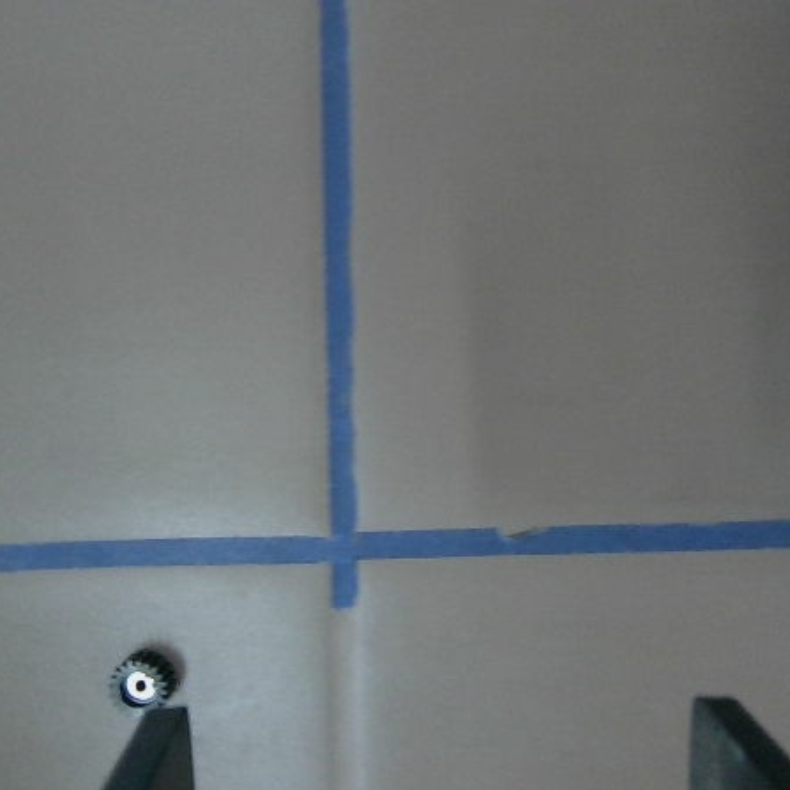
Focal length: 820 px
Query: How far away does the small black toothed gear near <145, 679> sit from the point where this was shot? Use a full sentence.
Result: From where the picture was taken, the small black toothed gear near <145, 679> is about 11.8 inches away.
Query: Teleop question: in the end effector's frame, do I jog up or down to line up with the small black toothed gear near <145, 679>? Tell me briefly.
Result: Move the gripper down.
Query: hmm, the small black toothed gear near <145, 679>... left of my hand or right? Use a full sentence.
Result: To reach the small black toothed gear near <145, 679>, the hand has to go left.
